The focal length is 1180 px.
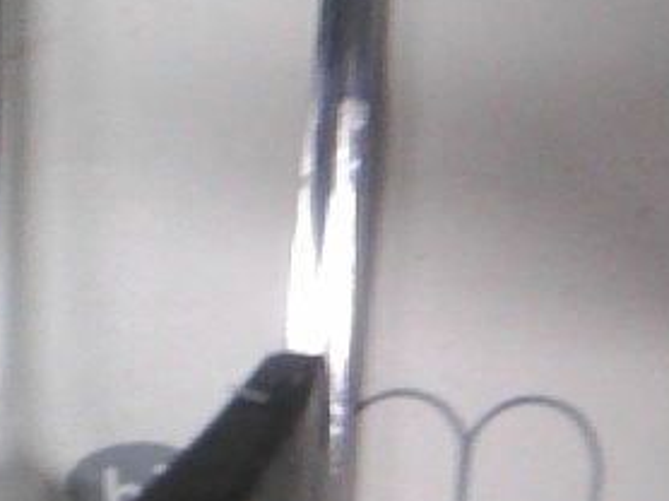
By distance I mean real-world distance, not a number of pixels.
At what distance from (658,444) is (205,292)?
0.08 m

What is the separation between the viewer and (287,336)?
0.20m

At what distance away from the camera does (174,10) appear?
18.8cm

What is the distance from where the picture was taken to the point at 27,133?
0.20m

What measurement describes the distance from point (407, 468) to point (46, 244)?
0.227 ft

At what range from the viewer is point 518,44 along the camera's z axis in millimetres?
182

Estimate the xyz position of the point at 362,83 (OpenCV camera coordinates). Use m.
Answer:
(0.004, -0.026, 0.186)

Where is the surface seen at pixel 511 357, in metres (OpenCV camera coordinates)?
(0.029, 0.018, 0.195)

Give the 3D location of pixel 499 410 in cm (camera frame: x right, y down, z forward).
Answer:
(2.7, 2.6, 19.8)

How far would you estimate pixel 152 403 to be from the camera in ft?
0.68

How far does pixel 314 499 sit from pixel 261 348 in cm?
9.3

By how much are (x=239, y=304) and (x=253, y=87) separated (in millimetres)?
36

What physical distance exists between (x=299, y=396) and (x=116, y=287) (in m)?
0.10

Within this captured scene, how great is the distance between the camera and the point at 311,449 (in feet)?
0.35

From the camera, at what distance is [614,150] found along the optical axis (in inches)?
7.23

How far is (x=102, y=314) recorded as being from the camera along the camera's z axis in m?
0.20

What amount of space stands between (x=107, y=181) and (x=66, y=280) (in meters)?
0.02

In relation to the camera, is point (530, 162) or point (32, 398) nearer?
point (530, 162)

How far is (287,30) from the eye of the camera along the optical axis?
7.34 inches
